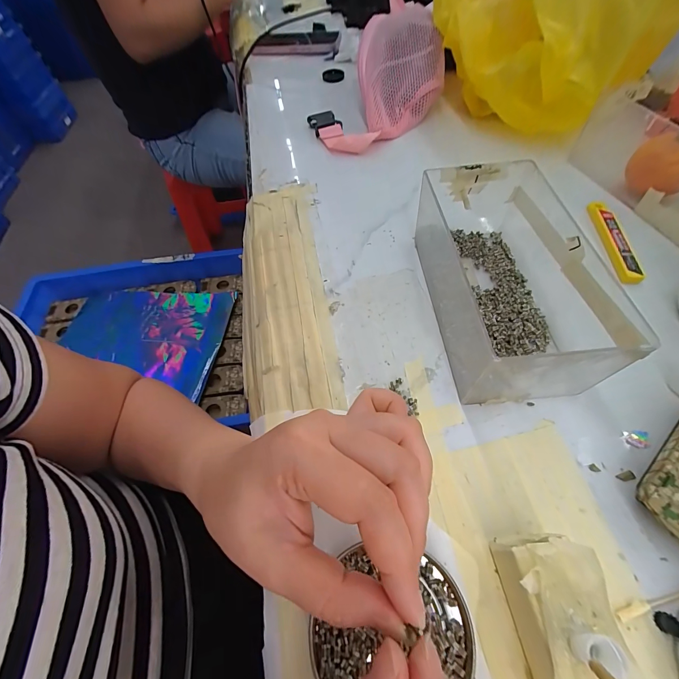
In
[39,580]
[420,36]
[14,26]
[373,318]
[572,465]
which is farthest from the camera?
[14,26]

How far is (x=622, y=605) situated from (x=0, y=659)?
28.8 centimetres

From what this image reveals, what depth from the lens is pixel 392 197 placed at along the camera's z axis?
368 mm

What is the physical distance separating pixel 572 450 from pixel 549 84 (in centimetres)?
37.6

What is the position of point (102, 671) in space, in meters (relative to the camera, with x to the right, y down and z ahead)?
(-0.121, 0.170, 0.165)

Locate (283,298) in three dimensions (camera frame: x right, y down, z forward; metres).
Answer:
(-0.049, -0.036, 0.283)

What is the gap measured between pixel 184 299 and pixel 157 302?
5.2 centimetres

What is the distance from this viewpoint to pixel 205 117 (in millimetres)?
777

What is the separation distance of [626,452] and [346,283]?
0.772 ft

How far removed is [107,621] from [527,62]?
0.587 metres

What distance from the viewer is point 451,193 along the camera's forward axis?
281 mm

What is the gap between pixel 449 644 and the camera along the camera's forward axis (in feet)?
0.528

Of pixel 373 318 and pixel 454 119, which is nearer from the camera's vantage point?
pixel 373 318

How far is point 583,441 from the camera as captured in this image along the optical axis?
0.705ft

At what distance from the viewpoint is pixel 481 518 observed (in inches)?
7.63

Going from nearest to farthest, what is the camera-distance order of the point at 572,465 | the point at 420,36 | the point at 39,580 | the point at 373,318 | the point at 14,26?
the point at 39,580 → the point at 572,465 → the point at 373,318 → the point at 420,36 → the point at 14,26

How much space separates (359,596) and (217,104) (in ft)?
3.386

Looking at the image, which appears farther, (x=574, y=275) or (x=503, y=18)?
(x=503, y=18)

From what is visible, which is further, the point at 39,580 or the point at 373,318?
the point at 373,318

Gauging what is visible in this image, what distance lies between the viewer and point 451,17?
0.400 meters

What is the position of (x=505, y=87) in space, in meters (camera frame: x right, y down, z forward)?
(0.185, -0.283, 0.365)

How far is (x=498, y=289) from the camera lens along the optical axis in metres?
0.275

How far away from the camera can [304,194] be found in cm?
36.9
